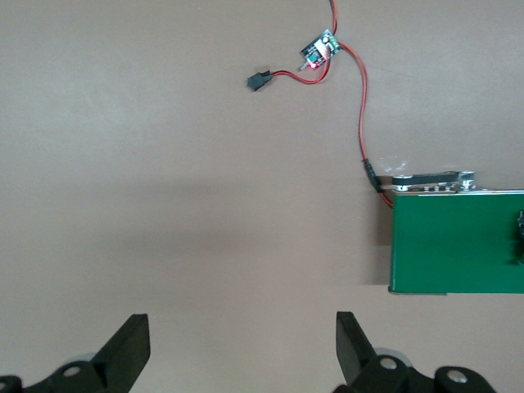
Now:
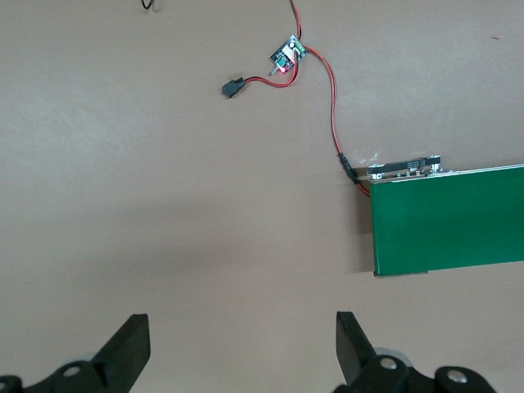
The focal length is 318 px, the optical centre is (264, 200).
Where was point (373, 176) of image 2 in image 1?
[399, 187]
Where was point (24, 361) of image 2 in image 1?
[31, 334]
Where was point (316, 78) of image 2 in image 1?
[348, 77]
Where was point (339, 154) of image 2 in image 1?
[364, 160]
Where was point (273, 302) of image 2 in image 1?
[279, 305]
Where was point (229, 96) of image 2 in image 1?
[254, 89]
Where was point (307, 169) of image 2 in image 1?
[328, 173]
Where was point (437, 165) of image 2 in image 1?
[470, 182]
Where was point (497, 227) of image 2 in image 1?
out of view
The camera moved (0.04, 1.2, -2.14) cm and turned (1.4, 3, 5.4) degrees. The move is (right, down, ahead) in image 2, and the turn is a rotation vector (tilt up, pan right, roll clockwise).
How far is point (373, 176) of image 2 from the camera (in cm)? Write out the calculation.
Same point in image 1: (399, 187)
Lens distortion: small
Without the rotation = (399, 187) rotated by (-1.4, -3, -5.4) degrees = (378, 183)
Shift in y = 183 - 176 = 7 px, too small to triangulate
Depth: about 47.7 cm
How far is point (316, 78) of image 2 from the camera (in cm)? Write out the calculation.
Same point in image 1: (348, 77)
Lens distortion: small
Without the rotation = (348, 77) rotated by (-1.4, -3, -5.4) degrees = (318, 81)
Shift in y = 81 - 78 = 3 px, too small to triangulate
Depth: about 51.3 cm
